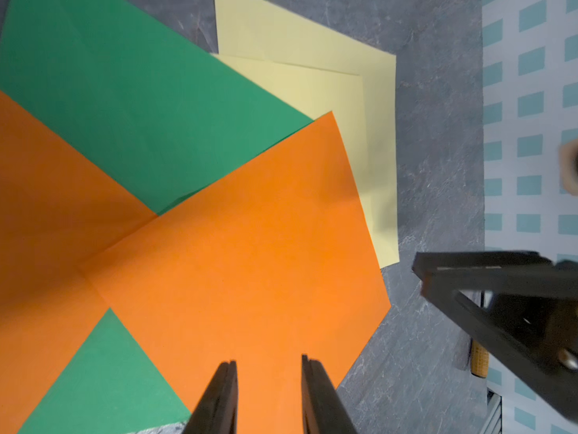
How far ahead along the tool axis is the pale yellow sheet @ x=260, y=32 from the TCP? 139 millimetres
what's the forward distance to the green sheet @ x=157, y=112 from the fingertips along the approach axis 82 millimetres
How far is the orange sheet @ x=247, y=278 from the end effector fingertips? 78 millimetres
The green sheet @ x=157, y=112: left or right of the hand? left
Looking at the image, how far left or right of the fingertips is the pale yellow sheet @ x=260, y=32? left 3 millimetres
